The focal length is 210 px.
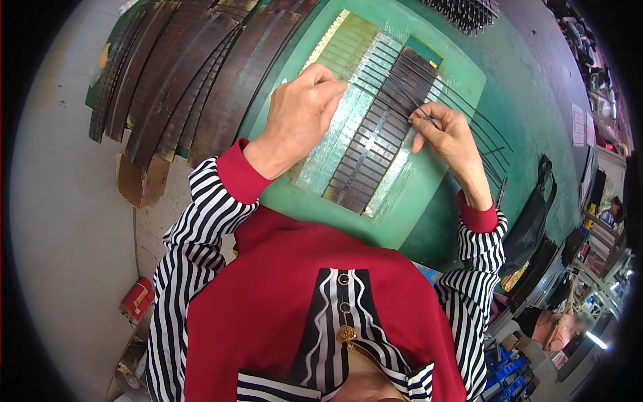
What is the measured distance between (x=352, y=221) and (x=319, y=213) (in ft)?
0.174

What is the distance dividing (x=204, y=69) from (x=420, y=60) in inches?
12.25

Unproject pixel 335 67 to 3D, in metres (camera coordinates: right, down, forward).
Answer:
(0.012, -0.179, 0.230)

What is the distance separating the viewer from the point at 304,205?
11.82 inches

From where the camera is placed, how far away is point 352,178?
292 millimetres

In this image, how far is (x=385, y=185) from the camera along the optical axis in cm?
30.2

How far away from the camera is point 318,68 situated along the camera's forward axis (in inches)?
7.47

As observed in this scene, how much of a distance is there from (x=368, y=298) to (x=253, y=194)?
173 millimetres

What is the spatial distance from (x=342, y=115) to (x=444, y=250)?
326 millimetres

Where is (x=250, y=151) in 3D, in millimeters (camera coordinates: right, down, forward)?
(-83, -56, 211)

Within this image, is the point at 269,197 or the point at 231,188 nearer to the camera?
the point at 231,188

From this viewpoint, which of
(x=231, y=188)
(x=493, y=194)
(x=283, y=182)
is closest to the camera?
(x=231, y=188)

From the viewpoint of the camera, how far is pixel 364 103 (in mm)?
256

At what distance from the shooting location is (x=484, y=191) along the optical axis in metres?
0.210

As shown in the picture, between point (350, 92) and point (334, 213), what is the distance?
176mm

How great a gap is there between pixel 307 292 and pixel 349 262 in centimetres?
5.8

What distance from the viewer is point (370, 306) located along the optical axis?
19.2 cm

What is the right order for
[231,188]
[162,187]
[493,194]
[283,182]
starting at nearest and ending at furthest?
[231,188] → [283,182] → [493,194] → [162,187]

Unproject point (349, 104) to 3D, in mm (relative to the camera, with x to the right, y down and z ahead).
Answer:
(31, -133, 256)

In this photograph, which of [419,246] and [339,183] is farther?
[419,246]

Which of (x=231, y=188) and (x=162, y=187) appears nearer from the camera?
(x=231, y=188)

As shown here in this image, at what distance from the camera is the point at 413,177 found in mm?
303

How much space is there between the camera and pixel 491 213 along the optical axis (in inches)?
8.83
